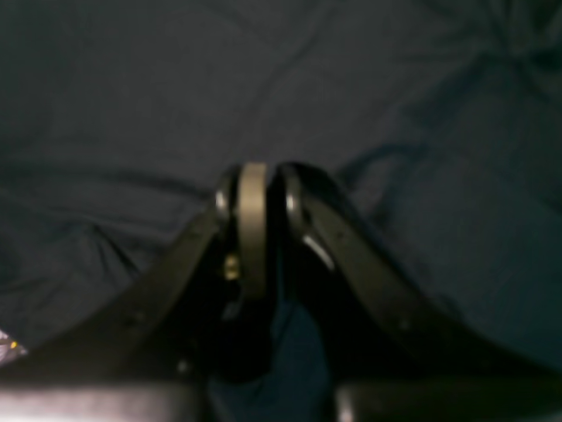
**Question:** What is the depth value of the point at (471, 180) in inches? Number only.
**Answer:** 8.4

**Question:** Could you work out the distance between the point at (433, 100) and the point at (465, 264) in inches? Number only.
**Answer:** 4.4

**Question:** For the log: distance between the point at (503, 28) and the point at (305, 61) in inches? Number only.
**Answer:** 5.3

**Question:** i need the depth for the point at (503, 28)
Answer in inches. Number only.
**Answer:** 8.6

**Question:** please estimate depth for the point at (465, 264)
Answer in inches. Number only.
**Answer:** 8.3

**Question:** Say how far the point at (186, 106) is from the point at (471, 180). Answer in inches. Number only.
**Answer:** 8.1

**Question:** What depth does the camera see the point at (433, 100) at in inches? Number only.
**Answer:** 8.6

